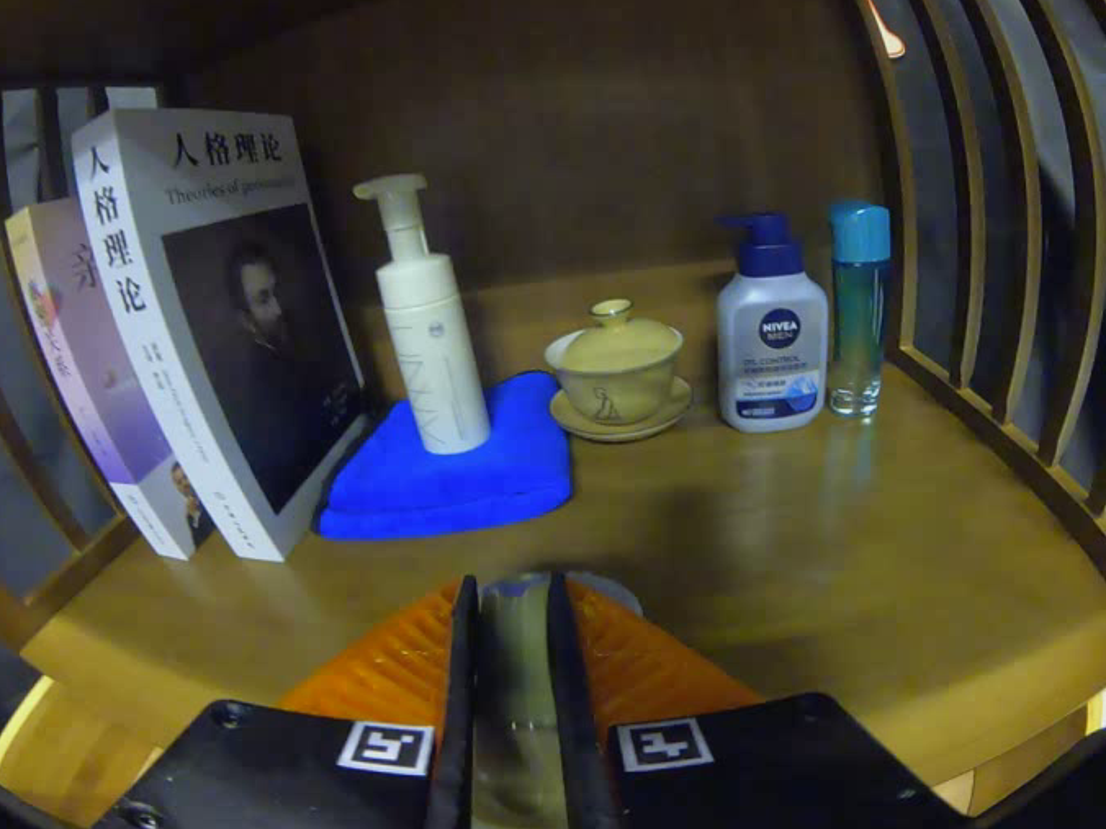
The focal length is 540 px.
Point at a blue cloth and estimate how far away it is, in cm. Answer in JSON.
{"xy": [406, 492], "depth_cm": 25.8}
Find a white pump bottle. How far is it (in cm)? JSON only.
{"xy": [419, 293], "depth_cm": 27.0}
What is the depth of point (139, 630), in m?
0.189
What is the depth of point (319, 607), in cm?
20.8
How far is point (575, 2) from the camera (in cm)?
27.1
